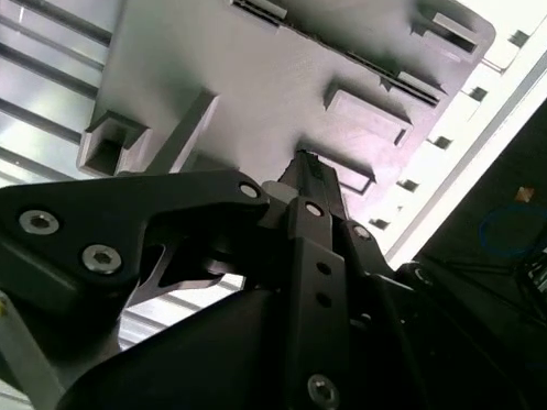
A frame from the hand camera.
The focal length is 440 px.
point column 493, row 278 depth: 133.9 cm
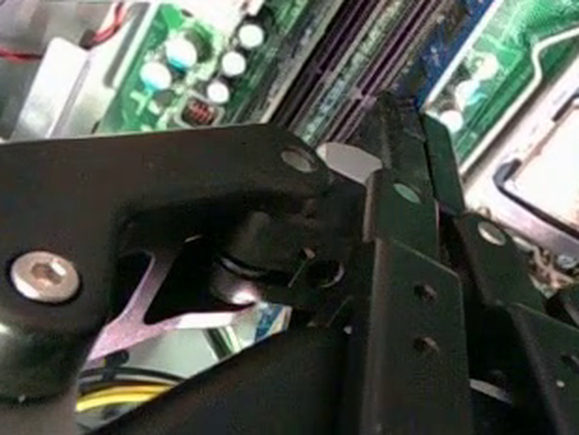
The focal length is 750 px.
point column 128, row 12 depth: 20.3 cm
